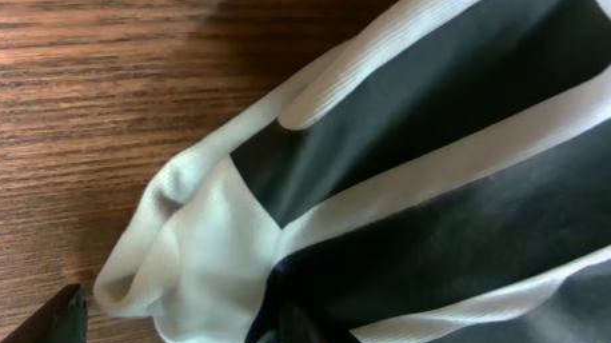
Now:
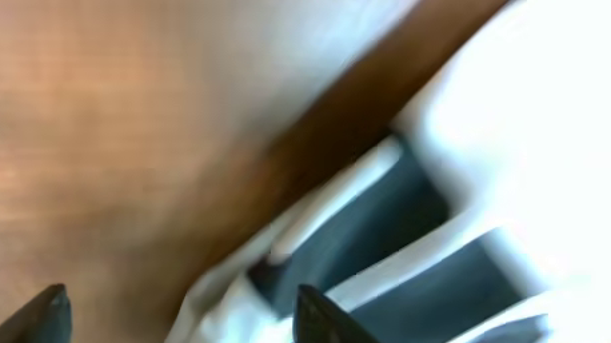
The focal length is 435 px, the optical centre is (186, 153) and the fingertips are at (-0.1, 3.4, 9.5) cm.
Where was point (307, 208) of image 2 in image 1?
[334, 63]
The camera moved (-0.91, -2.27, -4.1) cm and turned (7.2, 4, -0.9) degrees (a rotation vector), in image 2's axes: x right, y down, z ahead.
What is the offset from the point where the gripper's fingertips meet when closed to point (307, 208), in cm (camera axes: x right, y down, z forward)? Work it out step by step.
In image 1: (334, 63)
Lens distortion: small
Without the rotation = (334, 63) rotated by (-7.2, -4, 0.9) degrees = (300, 122)
Parallax in y = 122 − 208 = -86 px
Pixels from centre = 122 − 153 = -31 px
Depth = (focal length × move down − pixels from centre × move ahead) ÷ parallax = (435 × (-2.27) − (-31) × (-4.1)) ÷ (-86) = (-987.45 − 127.1) ÷ (-86) = -1114.55 ÷ (-86) = 13.0 cm
Right of the camera = (x − centre x) × depth ÷ focal length = (307 − 186) × 13.0 ÷ 435 = 3.6 cm
Down from the camera = (y − centre y) × depth ÷ focal length = (208 − 153) × 13.0 ÷ 435 = 1.6 cm
Offset = (right, down, depth) − fingertips = (3.6, 1.6, 13.0) − (-0.1, 3.4, 9.5) = (3.7, -1.8, 3.5) cm
Between the fingers? no
